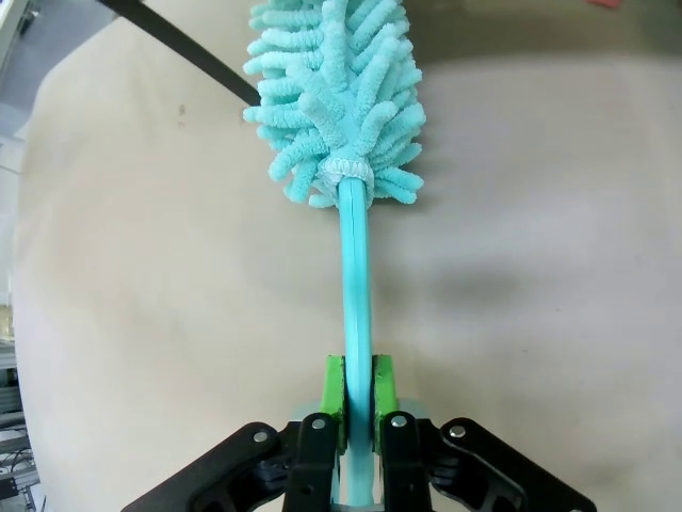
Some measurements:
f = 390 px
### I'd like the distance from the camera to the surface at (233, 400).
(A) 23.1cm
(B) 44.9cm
(A)

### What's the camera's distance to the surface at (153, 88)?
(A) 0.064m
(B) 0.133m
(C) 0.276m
(C)

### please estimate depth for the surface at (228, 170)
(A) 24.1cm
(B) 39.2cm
(A)

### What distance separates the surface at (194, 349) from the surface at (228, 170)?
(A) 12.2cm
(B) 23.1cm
(A)

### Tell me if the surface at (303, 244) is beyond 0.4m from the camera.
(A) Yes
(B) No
(B)

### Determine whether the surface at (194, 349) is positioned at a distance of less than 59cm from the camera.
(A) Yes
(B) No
(A)

